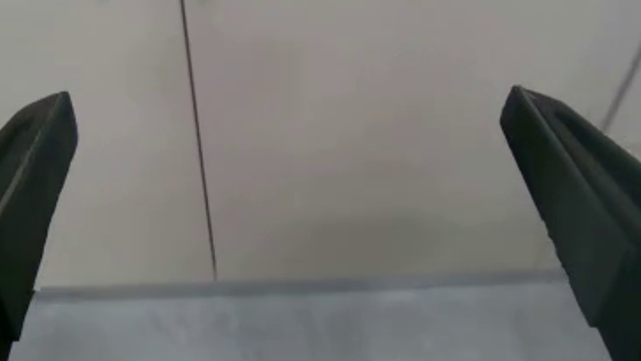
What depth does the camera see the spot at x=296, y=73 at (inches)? 20.1
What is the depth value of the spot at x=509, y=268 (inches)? 32.2
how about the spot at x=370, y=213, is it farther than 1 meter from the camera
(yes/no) No
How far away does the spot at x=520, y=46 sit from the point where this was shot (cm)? 52.9
